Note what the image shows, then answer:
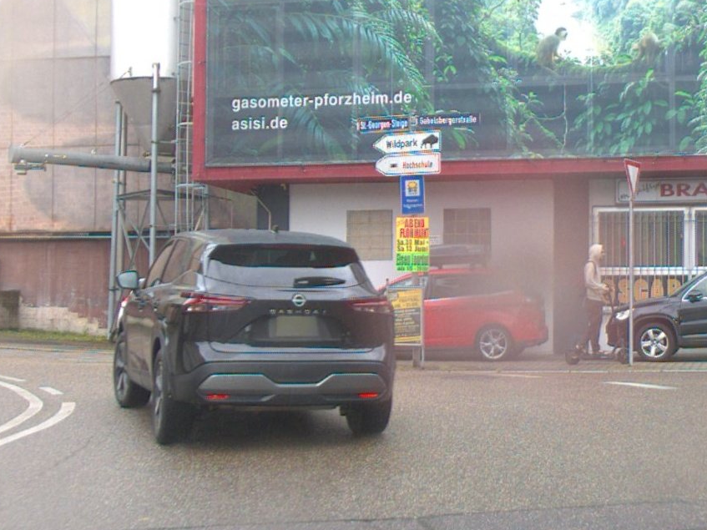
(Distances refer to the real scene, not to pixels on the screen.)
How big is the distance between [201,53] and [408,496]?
20.3 m

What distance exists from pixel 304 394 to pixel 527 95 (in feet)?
54.4

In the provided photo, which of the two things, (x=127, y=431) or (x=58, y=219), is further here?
(x=58, y=219)

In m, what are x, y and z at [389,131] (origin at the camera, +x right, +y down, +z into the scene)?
(0.61, -2.14, 22.65)

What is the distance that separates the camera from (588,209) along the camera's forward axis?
85.6 feet

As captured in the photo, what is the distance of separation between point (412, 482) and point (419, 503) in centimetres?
73

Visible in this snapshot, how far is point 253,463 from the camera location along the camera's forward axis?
31.5 ft

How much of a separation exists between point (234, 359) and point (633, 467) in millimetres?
2878

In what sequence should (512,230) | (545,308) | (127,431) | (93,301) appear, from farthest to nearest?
1. (93,301)
2. (512,230)
3. (545,308)
4. (127,431)

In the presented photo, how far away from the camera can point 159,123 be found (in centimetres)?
3336

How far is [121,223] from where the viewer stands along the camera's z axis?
35520 mm

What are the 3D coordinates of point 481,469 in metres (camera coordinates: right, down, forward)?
(0.89, 1.35, 9.34)

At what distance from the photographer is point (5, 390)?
15157 millimetres

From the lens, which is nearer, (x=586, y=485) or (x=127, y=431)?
(x=586, y=485)

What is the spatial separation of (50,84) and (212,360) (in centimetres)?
2970

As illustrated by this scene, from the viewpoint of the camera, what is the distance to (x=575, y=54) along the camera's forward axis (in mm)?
25177

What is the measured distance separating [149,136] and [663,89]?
568 inches

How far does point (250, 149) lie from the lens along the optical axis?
27.0m

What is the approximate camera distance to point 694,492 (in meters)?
8.16

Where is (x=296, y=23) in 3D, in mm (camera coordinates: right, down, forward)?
(-1114, -4556, 26811)

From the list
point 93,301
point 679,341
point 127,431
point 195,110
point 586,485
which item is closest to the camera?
point 586,485

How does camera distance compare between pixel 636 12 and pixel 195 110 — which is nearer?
pixel 636 12

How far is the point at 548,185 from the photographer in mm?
26349
